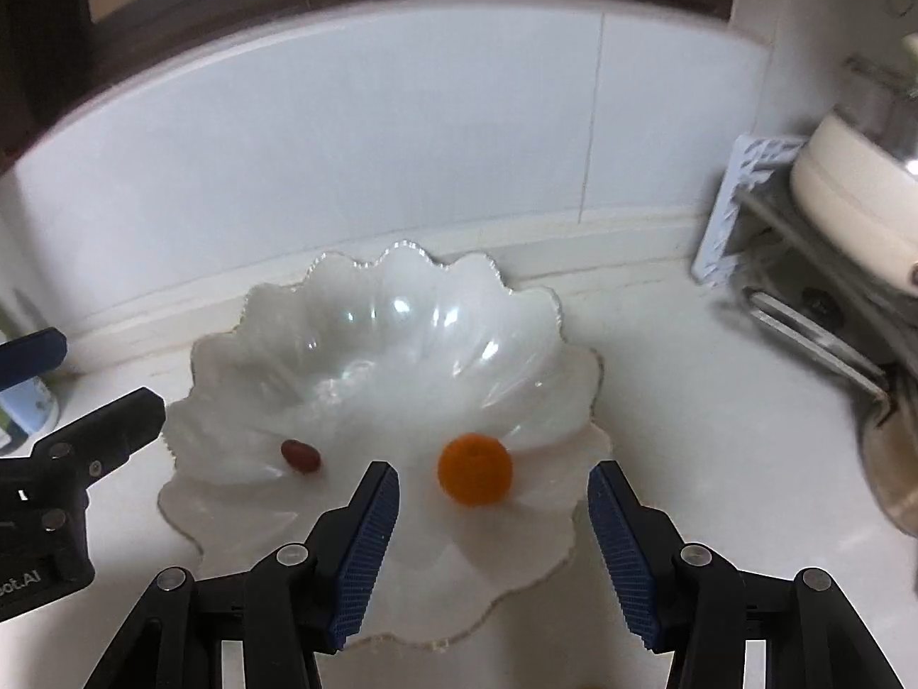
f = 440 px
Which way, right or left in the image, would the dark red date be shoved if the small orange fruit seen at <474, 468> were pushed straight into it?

Left.

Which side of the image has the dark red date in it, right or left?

Left.

